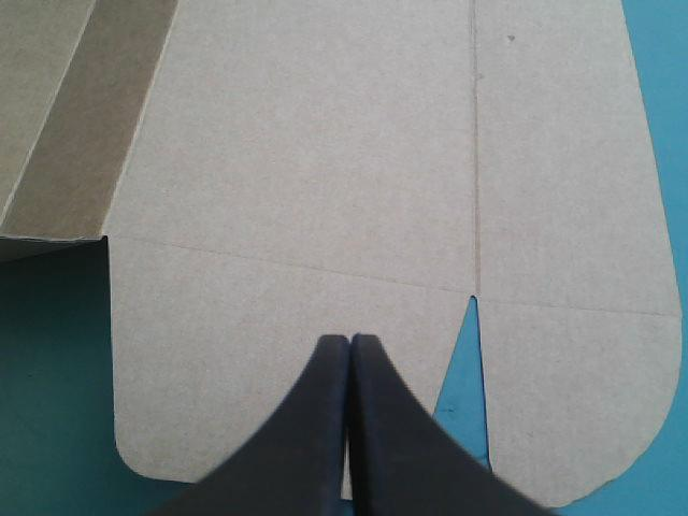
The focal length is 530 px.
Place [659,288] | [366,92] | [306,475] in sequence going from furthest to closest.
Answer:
[366,92], [659,288], [306,475]

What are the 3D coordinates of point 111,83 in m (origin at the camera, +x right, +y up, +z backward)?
(-0.134, 0.087, -0.310)

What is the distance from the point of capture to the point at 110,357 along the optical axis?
0.262m

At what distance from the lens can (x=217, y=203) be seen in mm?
295

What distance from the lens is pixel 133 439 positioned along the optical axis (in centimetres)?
22.8

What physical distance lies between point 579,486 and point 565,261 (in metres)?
0.106

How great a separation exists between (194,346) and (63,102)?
0.610ft

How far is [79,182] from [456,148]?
20.8cm

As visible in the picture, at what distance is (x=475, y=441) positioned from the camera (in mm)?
239

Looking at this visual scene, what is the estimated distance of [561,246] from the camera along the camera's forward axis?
28.2cm

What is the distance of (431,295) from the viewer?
0.889 ft

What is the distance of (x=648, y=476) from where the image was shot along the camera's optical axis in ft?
0.761

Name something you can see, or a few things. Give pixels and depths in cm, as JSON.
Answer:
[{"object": "lid", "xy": [324, 161], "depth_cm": 31.0}]

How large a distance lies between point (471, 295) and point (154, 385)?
0.157 metres

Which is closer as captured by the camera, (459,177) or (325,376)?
(325,376)

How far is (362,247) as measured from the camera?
28.4 centimetres

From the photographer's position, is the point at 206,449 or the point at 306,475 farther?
the point at 206,449

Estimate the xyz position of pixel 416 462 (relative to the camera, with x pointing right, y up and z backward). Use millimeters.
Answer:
(10, -31, -72)
